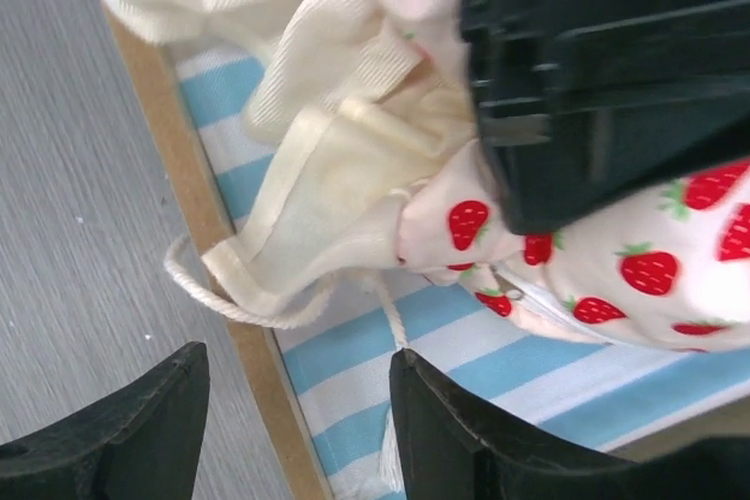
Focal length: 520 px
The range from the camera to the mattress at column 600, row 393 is 24.2 centimeters.
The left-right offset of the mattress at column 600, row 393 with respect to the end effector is 14.0 centimeters to the right.
